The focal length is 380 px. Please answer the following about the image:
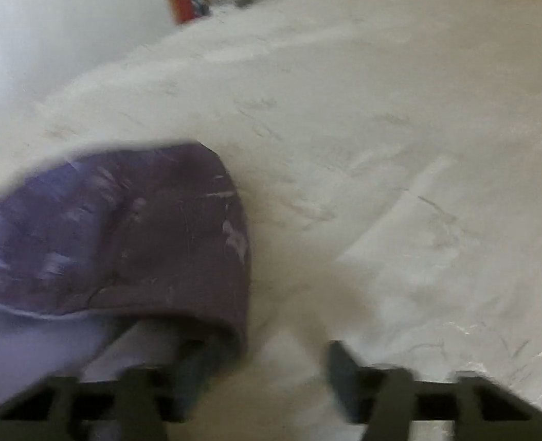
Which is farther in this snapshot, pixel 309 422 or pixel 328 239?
pixel 328 239

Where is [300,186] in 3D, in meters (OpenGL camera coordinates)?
(0.019, 0.022, -0.241)

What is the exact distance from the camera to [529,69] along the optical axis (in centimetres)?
35.8

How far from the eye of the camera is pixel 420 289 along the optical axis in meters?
0.167

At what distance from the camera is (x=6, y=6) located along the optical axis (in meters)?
0.889

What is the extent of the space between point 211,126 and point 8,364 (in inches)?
9.88

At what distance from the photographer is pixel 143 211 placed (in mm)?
196

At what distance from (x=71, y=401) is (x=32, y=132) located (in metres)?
0.489

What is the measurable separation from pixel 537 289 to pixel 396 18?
1.784 ft

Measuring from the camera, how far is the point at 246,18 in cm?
71.6

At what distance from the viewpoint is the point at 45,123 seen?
457 millimetres

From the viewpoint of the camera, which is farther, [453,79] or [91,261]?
[453,79]

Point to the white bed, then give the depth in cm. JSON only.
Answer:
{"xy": [440, 140], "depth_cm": 26.5}

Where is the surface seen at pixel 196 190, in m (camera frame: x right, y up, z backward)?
(-0.040, 0.017, -0.205)

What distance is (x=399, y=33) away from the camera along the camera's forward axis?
1.634ft

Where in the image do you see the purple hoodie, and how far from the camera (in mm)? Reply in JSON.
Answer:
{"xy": [96, 243], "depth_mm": 186}

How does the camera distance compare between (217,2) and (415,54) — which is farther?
(217,2)

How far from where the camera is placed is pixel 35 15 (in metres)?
0.971

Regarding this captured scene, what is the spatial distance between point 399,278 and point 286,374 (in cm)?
7.2
